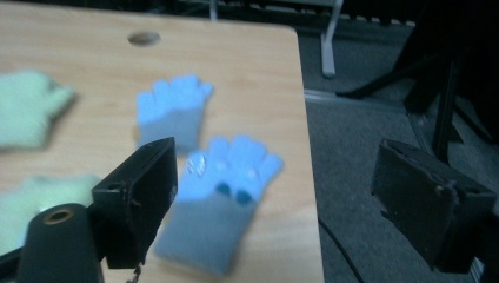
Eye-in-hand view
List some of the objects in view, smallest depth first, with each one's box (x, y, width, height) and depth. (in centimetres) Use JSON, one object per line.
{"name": "light green glove", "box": [0, 175, 100, 80], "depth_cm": 19.1}
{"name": "blue and gray glove", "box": [155, 136, 129, 140], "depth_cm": 21.8}
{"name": "light green glove", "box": [0, 71, 74, 78], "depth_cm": 26.9}
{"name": "blue and gray glove", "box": [137, 74, 76, 80], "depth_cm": 29.0}

